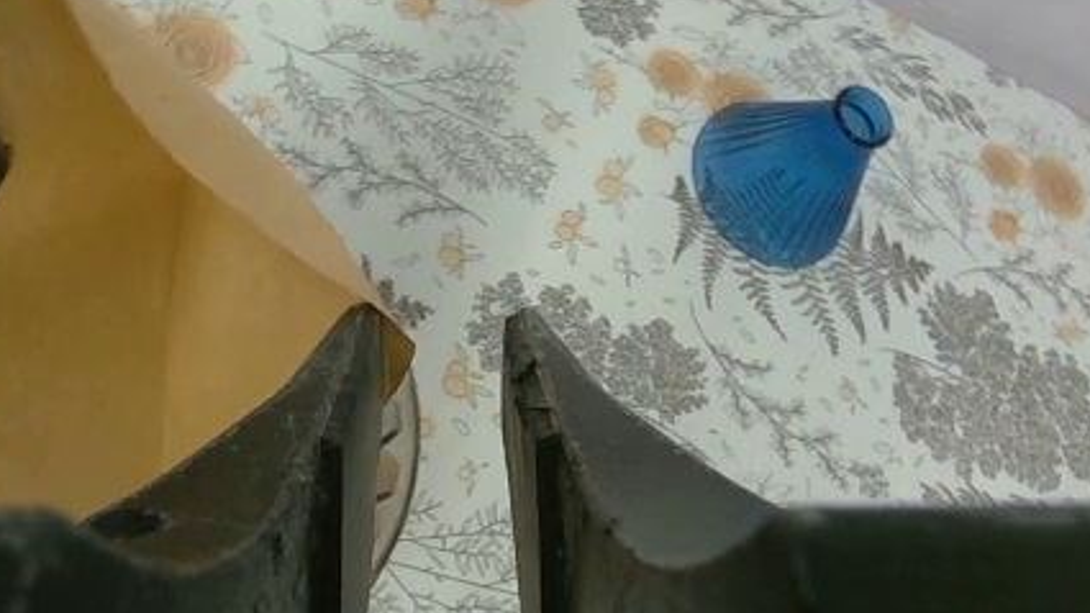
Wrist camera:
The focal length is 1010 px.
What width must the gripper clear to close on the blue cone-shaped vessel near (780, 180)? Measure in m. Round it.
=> Roughly 0.08 metres.
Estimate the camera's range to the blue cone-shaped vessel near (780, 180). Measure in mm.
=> Roughly 492 millimetres.
